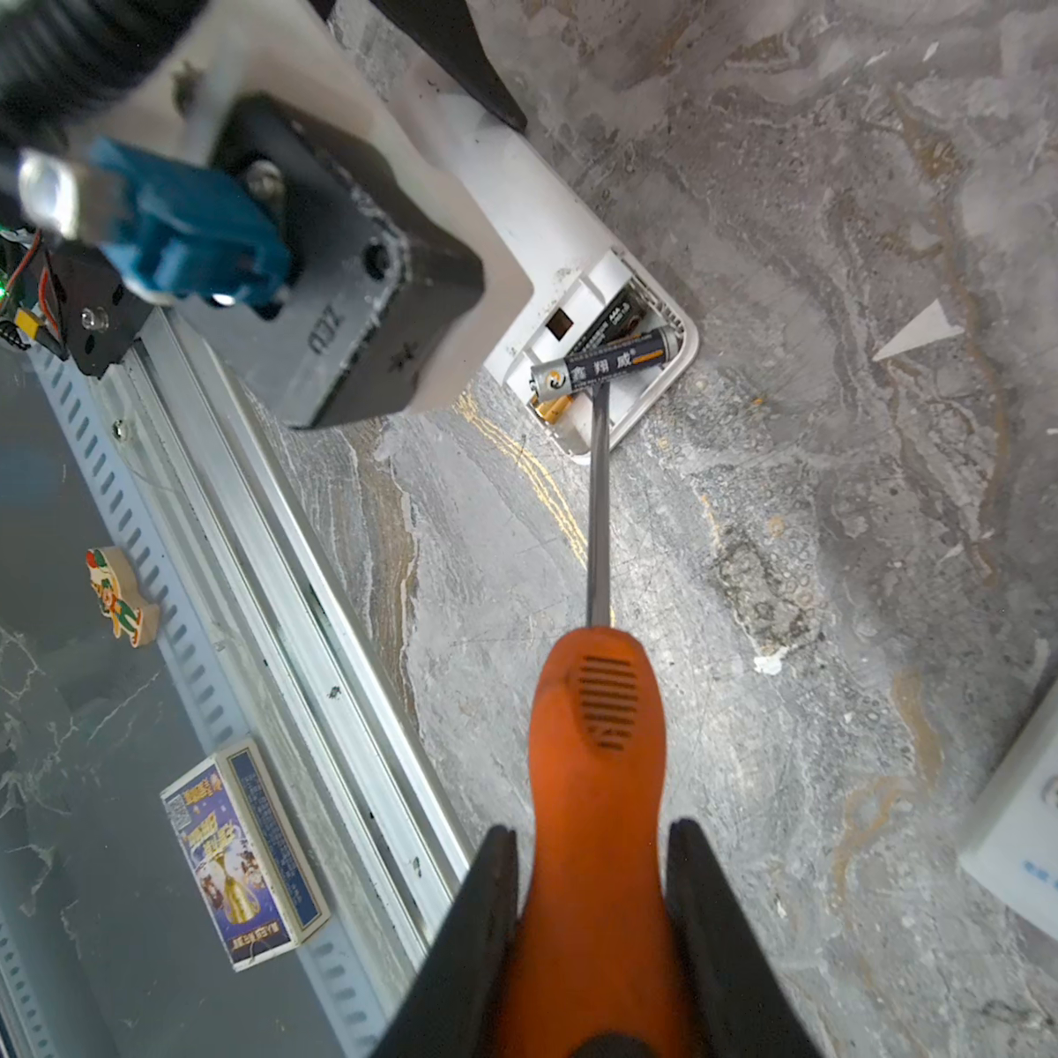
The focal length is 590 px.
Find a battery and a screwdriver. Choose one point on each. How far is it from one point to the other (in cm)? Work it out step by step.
Battery: pixel (572, 372), depth ≈ 18.1 cm
Screwdriver: pixel (596, 979), depth ≈ 6.5 cm
Difference across the image ≈ 9.0 cm
Depth difference = 18.1 − 6.5 = 11.6 cm
Straight-line distance = √(difference across the image² + depth difference²) = √(9.0² + 11.6²) = 14.7 cm
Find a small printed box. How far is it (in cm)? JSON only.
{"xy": [226, 813], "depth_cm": 27.2}
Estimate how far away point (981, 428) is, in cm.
14.7
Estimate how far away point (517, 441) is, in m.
0.21
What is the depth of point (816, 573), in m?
0.17
